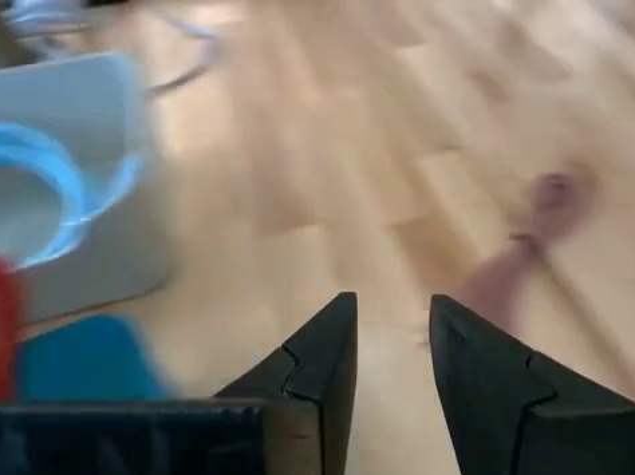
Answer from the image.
1. how much further forward from the gripper tips to the light blue coil
In millimeters, please.
189 mm
2. Check: the light blue coil lies to the left of the end effector?
yes
3. Does pointing the jaws straight at the light blue coil require an upward or a downward shift in the gripper camera image?
up
